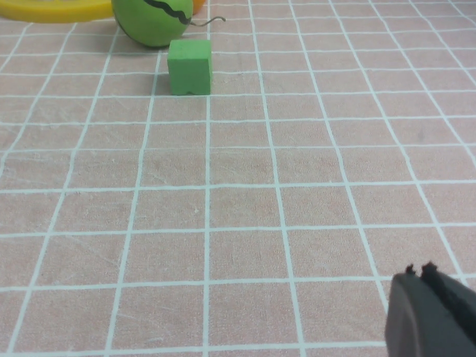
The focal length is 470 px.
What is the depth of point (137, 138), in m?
0.360
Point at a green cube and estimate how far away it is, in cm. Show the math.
Pixel: (189, 67)
Edge pixels: (189, 39), (189, 94)
Span in the image = 94 - 39 = 55 px
True span ≈ 4.6 cm
Depth = focal length × true span / span in the image = 470 × 4.6 / 55 = 39.3 cm
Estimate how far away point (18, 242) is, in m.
0.285
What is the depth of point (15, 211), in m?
0.304
